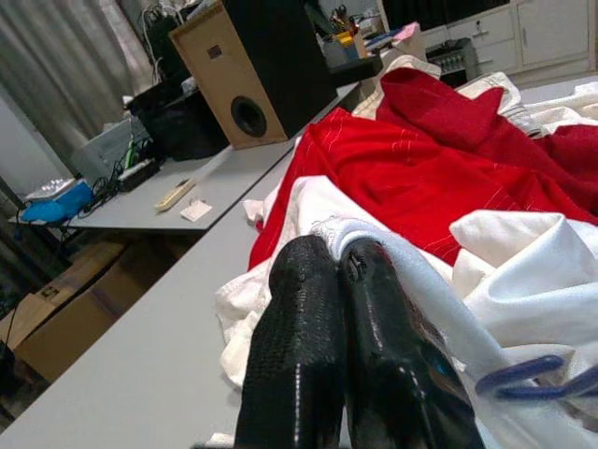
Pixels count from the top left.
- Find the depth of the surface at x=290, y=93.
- Roughly 93.0cm.
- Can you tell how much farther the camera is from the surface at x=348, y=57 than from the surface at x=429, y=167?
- Roughly 82.6cm.
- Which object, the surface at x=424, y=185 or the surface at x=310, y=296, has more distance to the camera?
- The surface at x=424, y=185.
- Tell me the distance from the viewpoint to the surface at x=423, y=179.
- Roughly 33.9cm.
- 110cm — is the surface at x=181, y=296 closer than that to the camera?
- Yes.
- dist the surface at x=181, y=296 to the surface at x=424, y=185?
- Roughly 38.9cm.
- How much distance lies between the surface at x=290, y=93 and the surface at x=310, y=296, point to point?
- Roughly 92.7cm.
